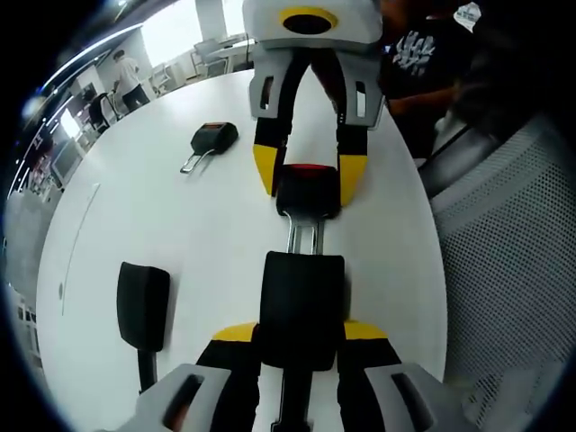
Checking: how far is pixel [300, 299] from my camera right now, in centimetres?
10.2 centimetres
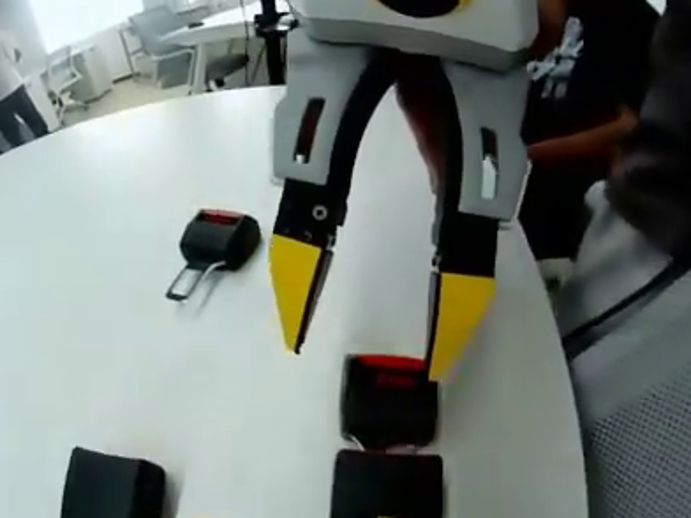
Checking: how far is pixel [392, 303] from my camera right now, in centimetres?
24.8 centimetres
